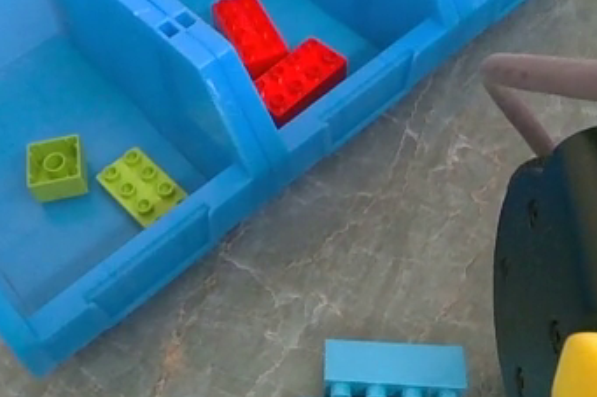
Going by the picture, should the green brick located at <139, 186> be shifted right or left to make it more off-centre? left
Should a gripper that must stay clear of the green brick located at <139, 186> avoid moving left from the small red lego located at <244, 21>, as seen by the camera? yes
